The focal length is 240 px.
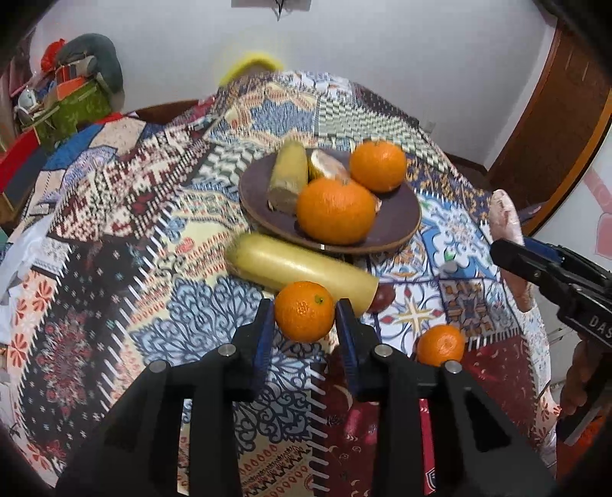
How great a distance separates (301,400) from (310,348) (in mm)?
38

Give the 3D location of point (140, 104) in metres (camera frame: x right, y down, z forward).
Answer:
(-1.064, -0.912, 1.013)

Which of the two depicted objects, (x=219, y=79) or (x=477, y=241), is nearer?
(x=477, y=241)

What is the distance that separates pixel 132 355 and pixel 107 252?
96 millimetres

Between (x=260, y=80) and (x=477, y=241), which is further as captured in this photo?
(x=260, y=80)

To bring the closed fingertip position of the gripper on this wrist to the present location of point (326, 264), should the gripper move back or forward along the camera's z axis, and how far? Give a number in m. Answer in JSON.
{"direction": "forward", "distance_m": 0.034}

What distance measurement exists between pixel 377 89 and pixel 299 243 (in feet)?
4.946

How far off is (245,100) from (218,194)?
254 mm

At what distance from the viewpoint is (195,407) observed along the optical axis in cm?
4.9

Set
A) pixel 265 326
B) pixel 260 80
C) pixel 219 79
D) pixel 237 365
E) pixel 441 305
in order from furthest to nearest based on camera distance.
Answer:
pixel 219 79, pixel 260 80, pixel 441 305, pixel 265 326, pixel 237 365

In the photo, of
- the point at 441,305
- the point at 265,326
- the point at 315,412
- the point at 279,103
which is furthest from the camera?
the point at 279,103

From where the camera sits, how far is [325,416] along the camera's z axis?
118 millimetres

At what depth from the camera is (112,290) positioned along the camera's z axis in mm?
133

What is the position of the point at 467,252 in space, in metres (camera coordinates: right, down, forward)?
(0.182, 0.007, 0.222)

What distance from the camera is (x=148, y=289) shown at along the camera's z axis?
145 mm

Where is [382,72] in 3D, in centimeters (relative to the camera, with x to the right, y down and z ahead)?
(47.0, -107.4, 110.6)

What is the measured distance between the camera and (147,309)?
0.447ft

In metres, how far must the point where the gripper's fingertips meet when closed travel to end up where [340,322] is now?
0.033

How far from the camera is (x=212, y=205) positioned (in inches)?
7.90

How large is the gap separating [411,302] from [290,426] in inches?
5.38

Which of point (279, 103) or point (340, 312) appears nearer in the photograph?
point (340, 312)

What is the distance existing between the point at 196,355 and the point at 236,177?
0.183 meters

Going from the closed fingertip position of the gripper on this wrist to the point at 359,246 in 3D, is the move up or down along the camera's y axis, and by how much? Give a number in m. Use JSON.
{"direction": "up", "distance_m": 0.035}

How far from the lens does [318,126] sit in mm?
381

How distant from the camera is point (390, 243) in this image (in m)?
0.187

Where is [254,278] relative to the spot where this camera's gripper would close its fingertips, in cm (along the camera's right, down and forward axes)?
(-3.6, -1.2, 3.1)

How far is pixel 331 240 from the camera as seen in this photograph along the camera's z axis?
6.90 inches
